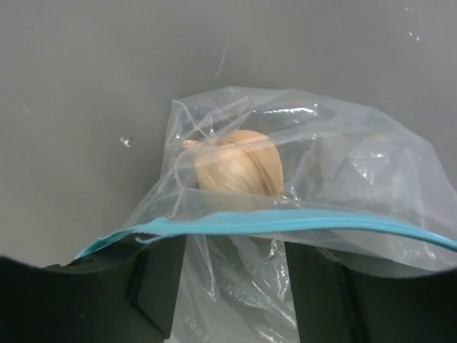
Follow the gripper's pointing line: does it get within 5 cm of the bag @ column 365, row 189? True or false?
False
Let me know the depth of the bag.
16.2 cm
